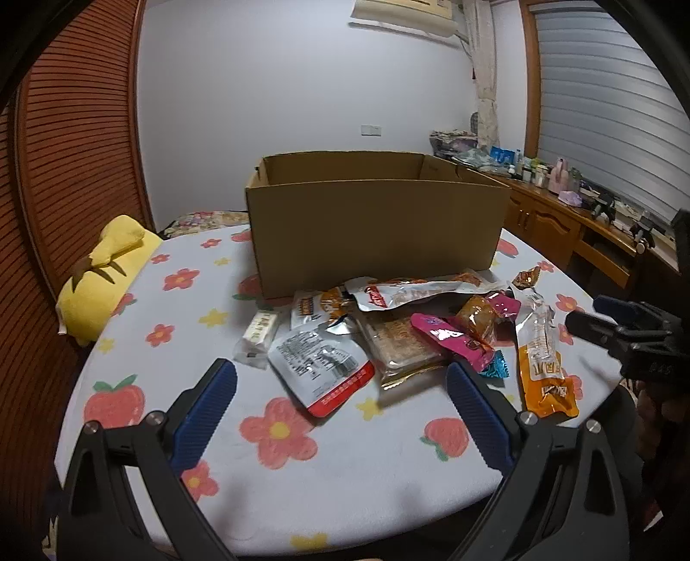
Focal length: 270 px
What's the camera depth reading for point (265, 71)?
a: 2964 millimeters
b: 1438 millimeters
b
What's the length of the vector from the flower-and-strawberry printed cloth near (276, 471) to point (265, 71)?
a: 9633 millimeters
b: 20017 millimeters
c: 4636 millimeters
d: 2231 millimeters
d
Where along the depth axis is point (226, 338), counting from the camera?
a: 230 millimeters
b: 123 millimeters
a
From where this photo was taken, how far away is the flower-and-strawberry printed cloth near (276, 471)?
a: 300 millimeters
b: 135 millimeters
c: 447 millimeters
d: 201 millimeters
b
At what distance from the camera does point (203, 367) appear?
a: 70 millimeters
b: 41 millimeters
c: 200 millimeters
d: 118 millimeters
c
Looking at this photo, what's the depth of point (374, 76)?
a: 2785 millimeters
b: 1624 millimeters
b
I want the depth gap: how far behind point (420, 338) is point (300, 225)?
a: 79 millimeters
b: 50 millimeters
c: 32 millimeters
c
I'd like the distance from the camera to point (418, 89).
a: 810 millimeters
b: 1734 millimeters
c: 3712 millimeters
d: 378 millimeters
b
